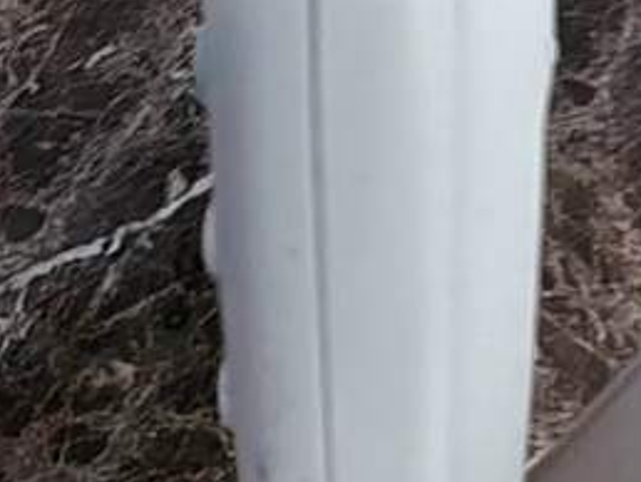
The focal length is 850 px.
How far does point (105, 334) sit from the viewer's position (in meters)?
0.287

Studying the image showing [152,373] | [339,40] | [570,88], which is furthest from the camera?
[570,88]

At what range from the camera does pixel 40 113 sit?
1.054 feet

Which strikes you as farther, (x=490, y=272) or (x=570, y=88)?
(x=570, y=88)

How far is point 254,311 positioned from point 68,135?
0.290m

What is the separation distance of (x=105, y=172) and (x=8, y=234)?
0.144 ft

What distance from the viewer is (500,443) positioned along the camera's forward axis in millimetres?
54

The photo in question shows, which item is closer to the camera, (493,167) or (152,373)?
(493,167)

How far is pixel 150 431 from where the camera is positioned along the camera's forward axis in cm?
27.5

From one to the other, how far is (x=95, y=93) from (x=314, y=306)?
0.303 m

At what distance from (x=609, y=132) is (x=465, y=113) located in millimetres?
347

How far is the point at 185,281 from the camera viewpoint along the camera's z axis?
0.987ft

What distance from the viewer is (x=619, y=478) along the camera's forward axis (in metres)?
0.072

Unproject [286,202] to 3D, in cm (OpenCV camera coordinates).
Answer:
(-0.2, -0.2, 4.4)

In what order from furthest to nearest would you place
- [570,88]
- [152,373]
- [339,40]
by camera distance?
[570,88] > [152,373] > [339,40]

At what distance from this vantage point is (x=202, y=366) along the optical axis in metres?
0.288

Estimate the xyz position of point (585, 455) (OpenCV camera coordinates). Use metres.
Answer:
(0.025, 0.021, 0.076)

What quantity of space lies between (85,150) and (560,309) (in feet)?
0.634

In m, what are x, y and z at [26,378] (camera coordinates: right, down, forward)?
(-0.099, 0.047, 0.275)

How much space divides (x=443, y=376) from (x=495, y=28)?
2.0cm

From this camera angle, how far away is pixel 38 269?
29.3cm

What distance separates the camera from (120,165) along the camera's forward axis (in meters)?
0.317

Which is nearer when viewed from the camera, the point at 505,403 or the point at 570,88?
the point at 505,403
